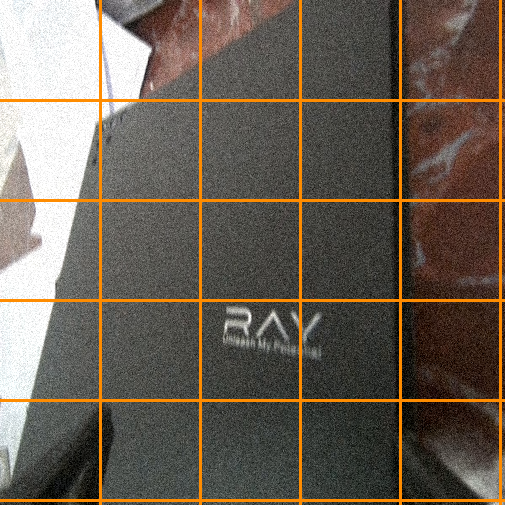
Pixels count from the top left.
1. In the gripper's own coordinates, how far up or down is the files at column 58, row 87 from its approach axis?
Up by 4.0 inches
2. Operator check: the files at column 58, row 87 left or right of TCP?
Left
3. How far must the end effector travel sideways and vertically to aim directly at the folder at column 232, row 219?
Right by 0.1 inches, up by 1.6 inches
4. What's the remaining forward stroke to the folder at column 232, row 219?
2.6 inches
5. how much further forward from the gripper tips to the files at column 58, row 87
12.9 inches
